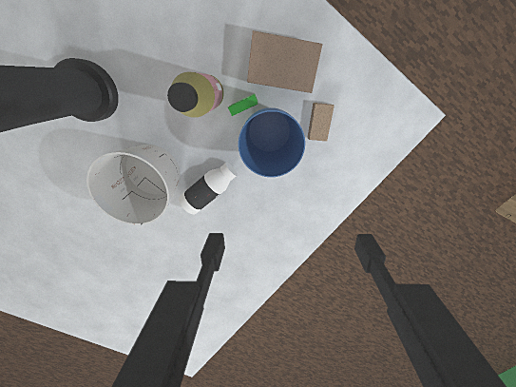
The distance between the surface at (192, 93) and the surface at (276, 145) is 7.5 in.
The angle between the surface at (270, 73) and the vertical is 90 degrees.
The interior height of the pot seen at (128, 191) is 3.5 in.
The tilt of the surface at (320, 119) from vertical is 90 degrees.
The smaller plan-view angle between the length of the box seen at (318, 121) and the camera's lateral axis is 86 degrees.
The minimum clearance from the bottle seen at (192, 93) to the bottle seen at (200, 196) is 3.4 in.
